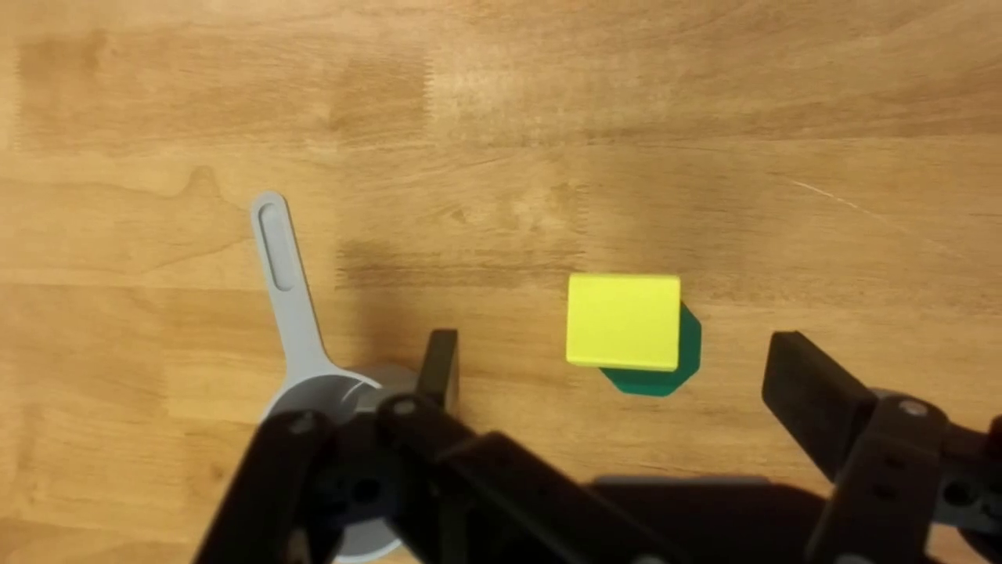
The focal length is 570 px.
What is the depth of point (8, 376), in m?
0.37
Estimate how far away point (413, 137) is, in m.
0.30
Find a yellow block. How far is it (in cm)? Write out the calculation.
Position in the image: (624, 306)
Opposite edges: (567, 318), (679, 323)
Size in pixels = √((679 − 567)² + (323 − 318)²) = 112 px
Actual size ≈ 3.4 cm
Distance from the camera = focal length × actual size / size in pixels = 570 × 3.4 / 112 = 17.3 cm
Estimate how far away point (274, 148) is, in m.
0.32
